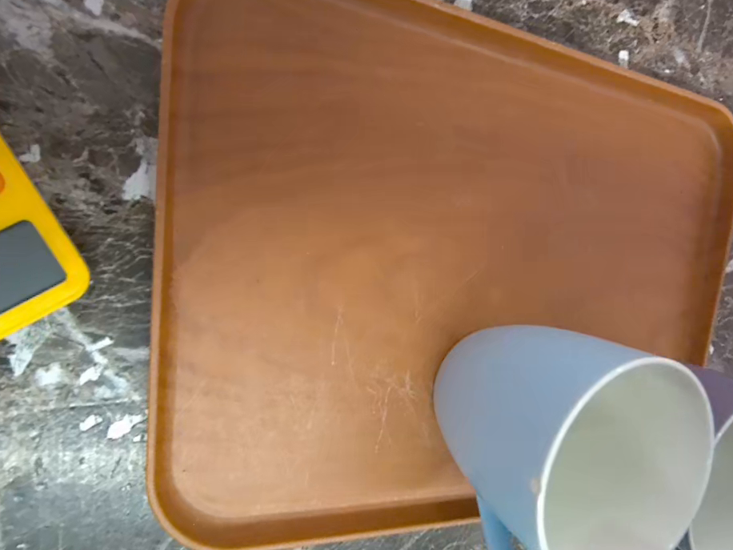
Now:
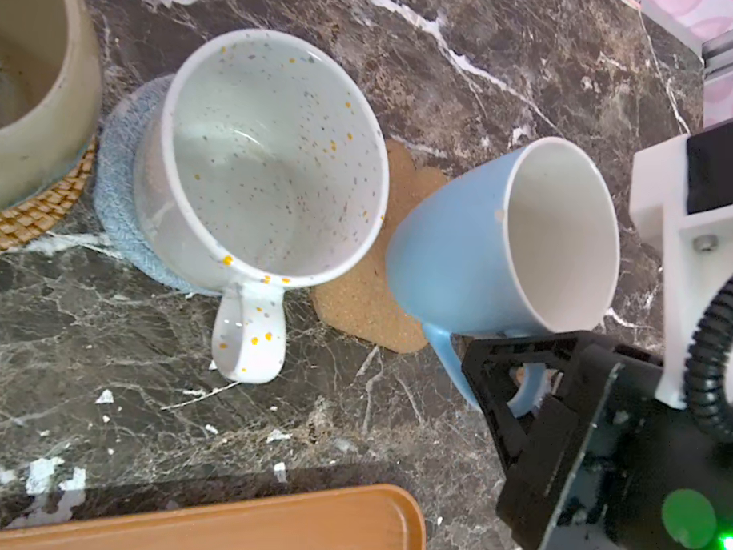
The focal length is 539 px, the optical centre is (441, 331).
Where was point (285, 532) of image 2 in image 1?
[623, 125]
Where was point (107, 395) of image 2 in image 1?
out of view
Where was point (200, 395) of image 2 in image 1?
out of view
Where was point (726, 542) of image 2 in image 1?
out of view
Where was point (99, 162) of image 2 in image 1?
out of view
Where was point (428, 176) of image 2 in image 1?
out of view
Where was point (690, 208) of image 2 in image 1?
out of view
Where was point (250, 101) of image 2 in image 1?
out of view
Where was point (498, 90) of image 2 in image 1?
out of view
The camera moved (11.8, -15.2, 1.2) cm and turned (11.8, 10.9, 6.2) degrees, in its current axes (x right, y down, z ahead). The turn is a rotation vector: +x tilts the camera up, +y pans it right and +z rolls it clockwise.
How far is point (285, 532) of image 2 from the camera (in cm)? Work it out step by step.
In image 1: (623, 125)
Lens distortion: small, but non-square pixels can throw off triangulation
Depth ≈ 30.1 cm
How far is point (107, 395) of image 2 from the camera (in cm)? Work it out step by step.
In image 1: out of view, so can't triangulate
Depth ≈ 25.5 cm
